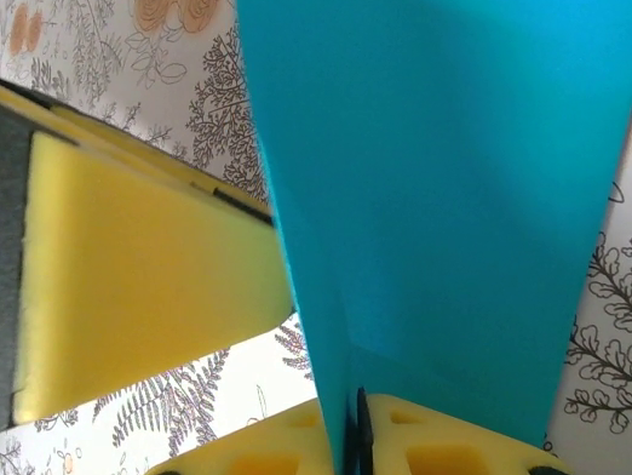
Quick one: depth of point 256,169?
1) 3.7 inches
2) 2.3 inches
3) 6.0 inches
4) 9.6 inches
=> 3
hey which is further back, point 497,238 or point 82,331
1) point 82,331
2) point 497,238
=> 2
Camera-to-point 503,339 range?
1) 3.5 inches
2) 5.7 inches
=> 1
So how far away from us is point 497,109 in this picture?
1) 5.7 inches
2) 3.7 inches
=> 2
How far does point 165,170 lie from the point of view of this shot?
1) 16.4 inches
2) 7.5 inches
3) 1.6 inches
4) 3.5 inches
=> 4
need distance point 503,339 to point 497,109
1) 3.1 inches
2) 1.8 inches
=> 2
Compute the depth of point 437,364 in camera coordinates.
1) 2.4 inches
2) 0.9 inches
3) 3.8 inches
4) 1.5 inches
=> 3
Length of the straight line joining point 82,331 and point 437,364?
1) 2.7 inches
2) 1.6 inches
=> 1
